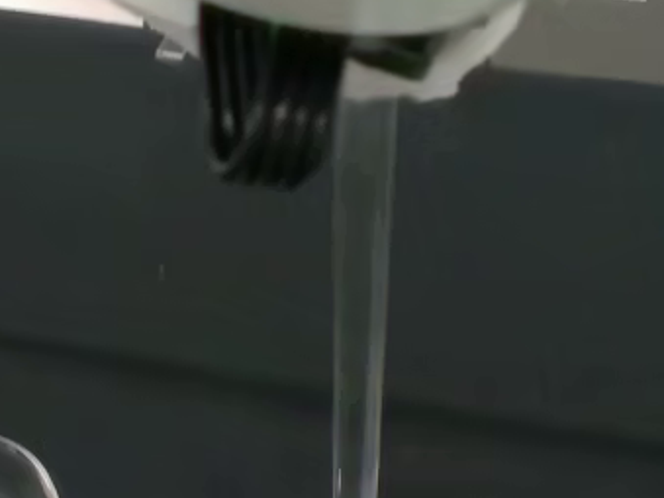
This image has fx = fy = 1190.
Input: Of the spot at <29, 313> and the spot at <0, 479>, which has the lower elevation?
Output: the spot at <29, 313>
